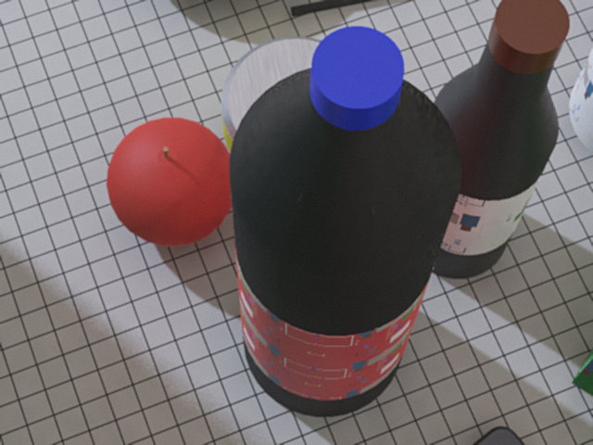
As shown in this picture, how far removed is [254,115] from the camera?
47.4cm

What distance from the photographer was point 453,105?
571mm

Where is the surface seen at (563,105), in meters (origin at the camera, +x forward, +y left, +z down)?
(0.751, -0.158, -0.069)

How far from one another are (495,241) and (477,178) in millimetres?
87

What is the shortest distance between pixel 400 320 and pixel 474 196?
0.084m

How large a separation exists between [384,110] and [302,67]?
314mm

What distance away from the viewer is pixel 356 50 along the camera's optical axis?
1.341 feet

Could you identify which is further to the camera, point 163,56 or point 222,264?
point 163,56

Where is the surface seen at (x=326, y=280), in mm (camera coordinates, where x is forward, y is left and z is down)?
(470, -11, 21)

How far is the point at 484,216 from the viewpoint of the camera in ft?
2.038

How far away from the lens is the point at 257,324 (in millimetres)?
577

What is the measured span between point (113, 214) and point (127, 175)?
6.1 cm

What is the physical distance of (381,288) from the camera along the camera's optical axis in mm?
485

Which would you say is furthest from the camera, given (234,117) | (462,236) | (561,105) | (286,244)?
(561,105)

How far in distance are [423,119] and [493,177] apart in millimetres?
137

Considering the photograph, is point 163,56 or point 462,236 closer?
point 462,236

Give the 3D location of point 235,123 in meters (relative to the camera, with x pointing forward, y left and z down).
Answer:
(0.704, 0.034, -0.055)

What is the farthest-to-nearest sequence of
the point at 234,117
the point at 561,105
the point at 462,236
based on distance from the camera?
the point at 561,105 → the point at 234,117 → the point at 462,236

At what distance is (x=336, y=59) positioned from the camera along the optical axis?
40.7cm

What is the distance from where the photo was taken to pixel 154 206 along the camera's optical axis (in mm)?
662

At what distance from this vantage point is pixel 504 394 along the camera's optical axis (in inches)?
27.02

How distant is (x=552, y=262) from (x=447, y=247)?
80 millimetres

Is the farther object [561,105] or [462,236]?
[561,105]
